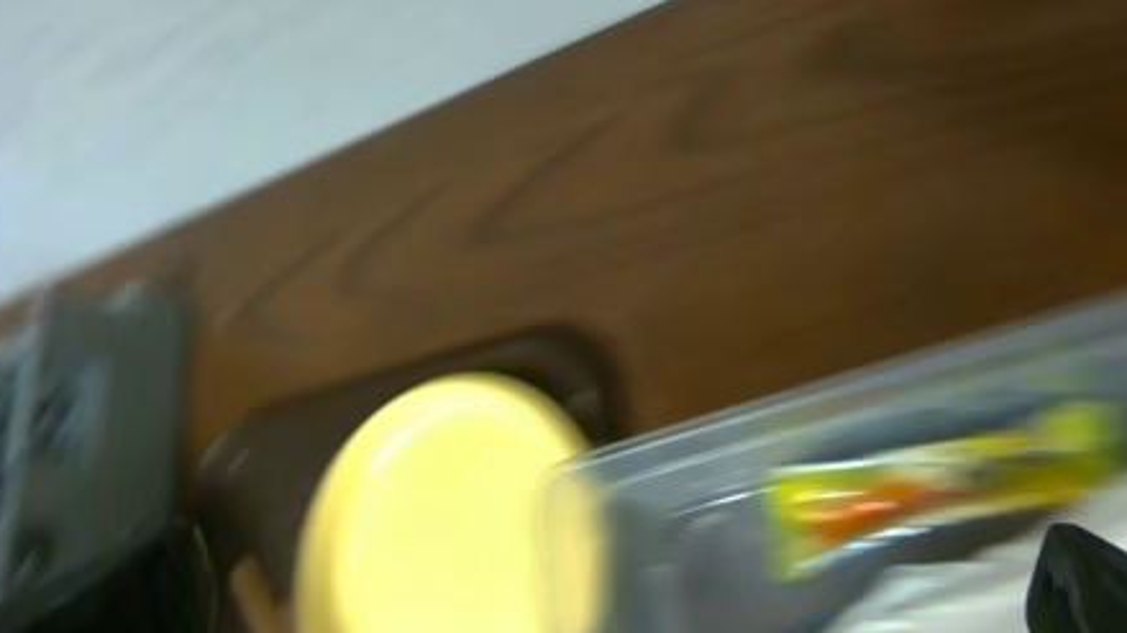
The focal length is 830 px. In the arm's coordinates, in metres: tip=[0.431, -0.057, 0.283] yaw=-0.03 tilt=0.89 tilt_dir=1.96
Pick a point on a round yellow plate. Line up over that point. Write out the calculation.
Round yellow plate: pixel (444, 618)
Where the gripper would land: (927, 604)
Offset right in the image ≈ -0.243 m
Offset up in the image ≈ -0.007 m
Image right, in the arm's axes = (cos(yaw), sin(yaw)) = (cos(-0.03), sin(-0.03)) = (1.000, -0.030)
Image up, in the arm's axes = (-sin(yaw), cos(yaw)) = (0.030, 1.000)
Move = offset right · image right + offset up · image up = -0.243 · (1.000, -0.030) + (-0.007) · (0.030, 1.000) = (-0.243, 0.000) m
Goal = tip + move = (0.431, -0.057) + (-0.243, 0.000) = (0.188, -0.057) m
Length of the move = √((-0.243)² + 0.000²) = 0.243 m
Already lined up (within 0.02 m)? 0.243 ≥ 0.02, so no
